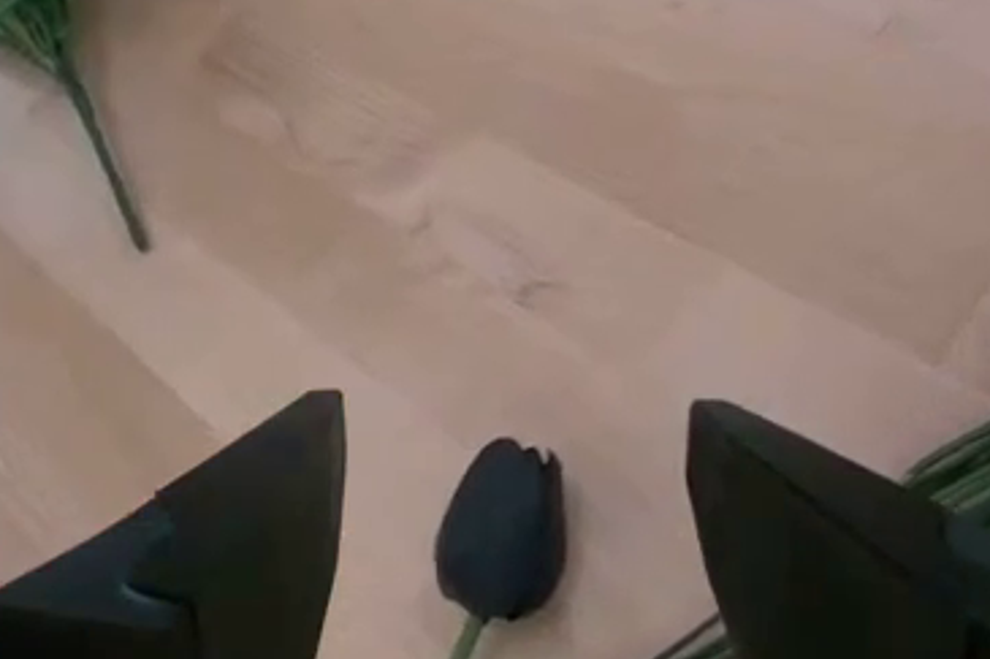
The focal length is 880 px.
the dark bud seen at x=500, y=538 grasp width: 3.3 centimetres.
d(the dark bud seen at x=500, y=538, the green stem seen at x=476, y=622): 2.8 centimetres.
